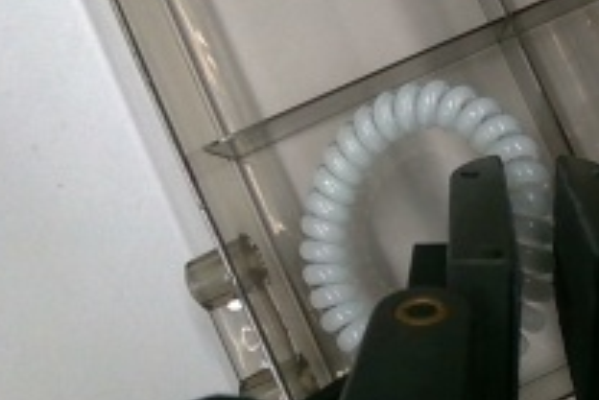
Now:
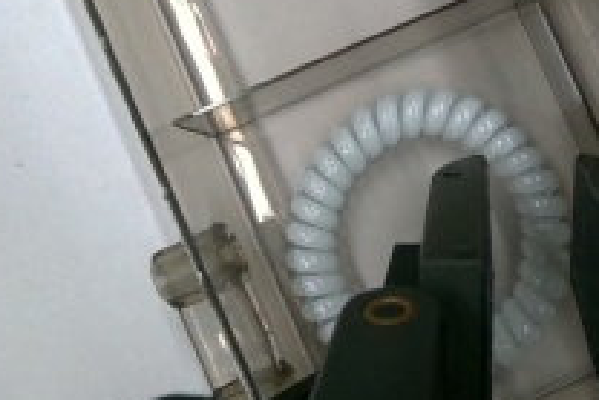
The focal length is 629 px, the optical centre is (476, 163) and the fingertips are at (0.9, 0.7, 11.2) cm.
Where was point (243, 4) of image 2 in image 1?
[258, 41]
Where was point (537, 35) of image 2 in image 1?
[517, 66]
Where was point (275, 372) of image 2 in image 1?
[294, 364]
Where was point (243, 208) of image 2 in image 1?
[261, 222]
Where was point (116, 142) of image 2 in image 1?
[146, 164]
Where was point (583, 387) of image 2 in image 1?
[562, 377]
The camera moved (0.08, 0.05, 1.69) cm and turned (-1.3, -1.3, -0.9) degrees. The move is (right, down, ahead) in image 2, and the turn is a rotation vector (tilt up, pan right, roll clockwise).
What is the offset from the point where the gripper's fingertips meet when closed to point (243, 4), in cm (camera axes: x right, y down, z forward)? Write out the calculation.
Match in image 1: (258, 41)
Lens distortion: small
Corrected for the turn = (258, 41) rotated by (1.3, 1.3, 0.9) degrees = (275, 24)
Parallax in x = 275 - 243 = 32 px
Pixels from centre = 275 - 476 = -201 px
Depth = (focal length * move right - pixels from centre * move ahead) / parallax = (629 * 0.08 - (-201) * 1.69) / 32 = (50.32 - (-339.69)) / 32 = 390.01 / 32 = 12.2 cm
Right of the camera = (x - centre x) * depth / focal length = (243 - 476) * 12.2 / 629 = -4.5 cm
Down from the camera = (y - centre y) * depth / focal length = (4 - 163) * 12.2 / 629 = -3.1 cm
From the fingertips = (right, down, depth) - fingertips = (-4.5, -3.1, 12.2) - (0.9, 0.7, 11.2) = (-5.4, -3.8, 1.0) cm
Would the fingertips close on that exact spot? no
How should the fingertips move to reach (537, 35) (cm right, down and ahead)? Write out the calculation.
Match in image 1: (517, 66)
Lens distortion: small
Corrected for the turn = (517, 66) rotated by (1.3, 1.3, 0.9) degrees = (533, 52)
Parallax in y = 52 - 35 = 17 px
Pixels from centre = 52 - 163 = -111 px
Depth = (focal length * move down - pixels from centre * move ahead) / parallax = (629 * 0.05 - (-111) * 1.69) / 17 = (31.45 - (-187.59)) / 17 = 219.04 / 17 = 12.9 cm
Right of the camera = (x - centre x) * depth / focal length = (537 - 476) * 12.9 / 629 = 1.3 cm
Down from the camera = (y - centre y) * depth / focal length = (35 - 163) * 12.9 / 629 = -2.6 cm
From the fingertips = (right, down, depth) - fingertips = (1.3, -2.6, 12.9) - (0.9, 0.7, 11.2) = (0.4, -3.3, 1.7) cm
Would the fingertips close on that exact spot? no
